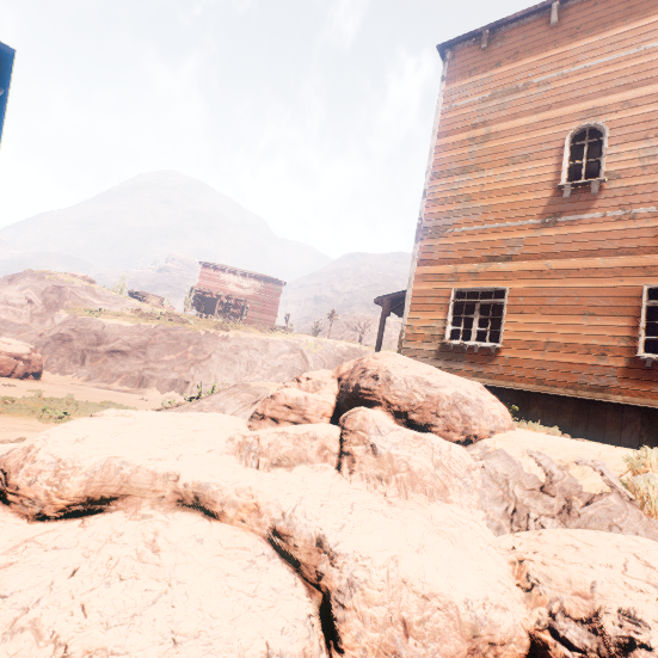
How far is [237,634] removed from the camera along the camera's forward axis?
2175 millimetres

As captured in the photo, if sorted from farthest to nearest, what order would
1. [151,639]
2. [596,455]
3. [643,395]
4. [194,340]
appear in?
[194,340]
[643,395]
[596,455]
[151,639]

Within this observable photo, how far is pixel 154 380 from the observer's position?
26277mm

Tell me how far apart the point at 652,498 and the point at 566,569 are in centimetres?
102

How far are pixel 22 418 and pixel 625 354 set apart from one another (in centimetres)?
1576

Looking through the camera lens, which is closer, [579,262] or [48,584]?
[48,584]

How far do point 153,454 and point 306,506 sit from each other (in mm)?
1469

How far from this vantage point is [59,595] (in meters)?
2.25

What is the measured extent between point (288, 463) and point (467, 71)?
12615 mm

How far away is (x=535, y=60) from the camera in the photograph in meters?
10.3

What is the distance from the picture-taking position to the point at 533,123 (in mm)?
9965

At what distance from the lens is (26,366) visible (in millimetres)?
21796

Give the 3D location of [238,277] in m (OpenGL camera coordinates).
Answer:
(-10.92, 6.09, -46.80)

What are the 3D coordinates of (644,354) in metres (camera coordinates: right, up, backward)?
(6.27, -0.51, -7.42)

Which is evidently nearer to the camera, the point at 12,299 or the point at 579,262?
the point at 579,262

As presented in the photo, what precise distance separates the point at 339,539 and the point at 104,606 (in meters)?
1.53

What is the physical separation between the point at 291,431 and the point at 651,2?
41.4 ft

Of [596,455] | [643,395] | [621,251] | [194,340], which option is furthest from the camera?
[194,340]

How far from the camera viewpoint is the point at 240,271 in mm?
46728

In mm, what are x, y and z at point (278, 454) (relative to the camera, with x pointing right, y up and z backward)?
(-535, -1361, -4082)

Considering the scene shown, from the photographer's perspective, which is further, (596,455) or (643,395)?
(643,395)

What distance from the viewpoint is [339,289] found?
260ft

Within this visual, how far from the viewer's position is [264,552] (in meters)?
2.82
